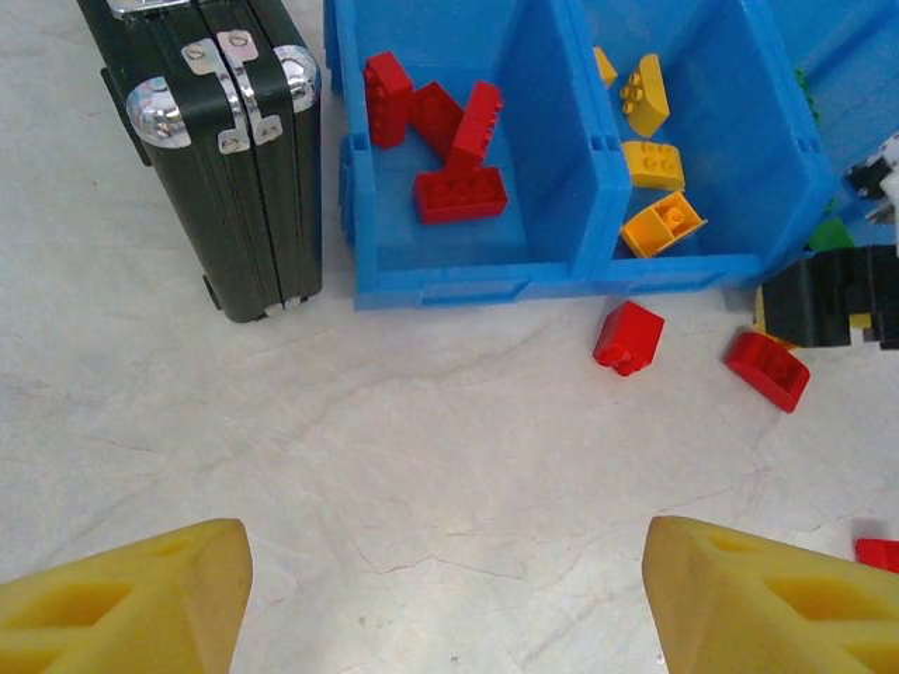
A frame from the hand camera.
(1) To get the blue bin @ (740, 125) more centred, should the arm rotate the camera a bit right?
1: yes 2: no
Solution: 1: yes
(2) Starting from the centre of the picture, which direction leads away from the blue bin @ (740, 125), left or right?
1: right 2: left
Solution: 2: left
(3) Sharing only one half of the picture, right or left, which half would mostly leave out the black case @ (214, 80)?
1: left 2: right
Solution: 2: right
